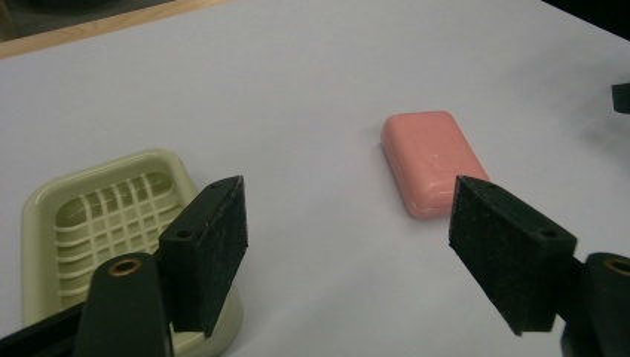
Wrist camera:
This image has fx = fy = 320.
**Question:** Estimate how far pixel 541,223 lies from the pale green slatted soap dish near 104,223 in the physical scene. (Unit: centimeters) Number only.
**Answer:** 20.8

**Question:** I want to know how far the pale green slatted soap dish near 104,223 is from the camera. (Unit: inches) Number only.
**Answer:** 7.3

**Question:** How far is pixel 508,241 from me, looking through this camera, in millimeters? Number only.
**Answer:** 75

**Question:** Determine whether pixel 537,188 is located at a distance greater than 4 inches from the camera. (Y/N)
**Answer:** Y

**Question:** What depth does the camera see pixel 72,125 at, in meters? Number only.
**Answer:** 0.250

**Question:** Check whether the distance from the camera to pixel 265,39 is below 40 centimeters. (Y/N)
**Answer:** Y

